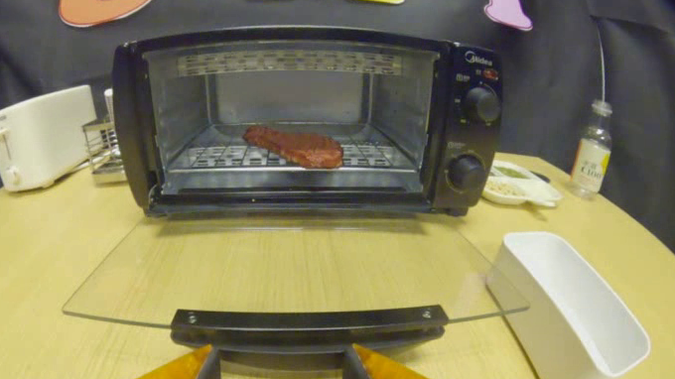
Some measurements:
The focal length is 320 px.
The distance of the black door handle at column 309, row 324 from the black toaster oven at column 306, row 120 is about 40 cm.
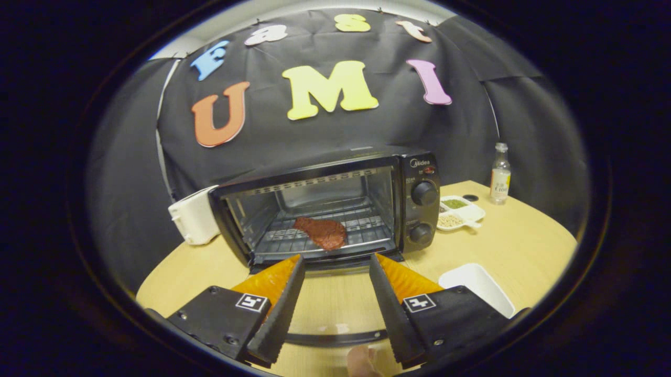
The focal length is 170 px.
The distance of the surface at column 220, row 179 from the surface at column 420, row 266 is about 78 cm.
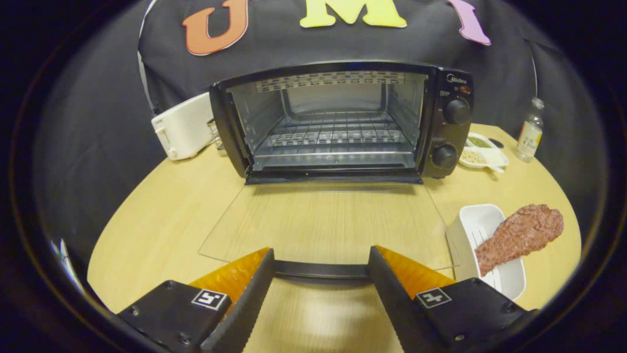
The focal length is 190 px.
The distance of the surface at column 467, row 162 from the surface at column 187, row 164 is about 65 cm.
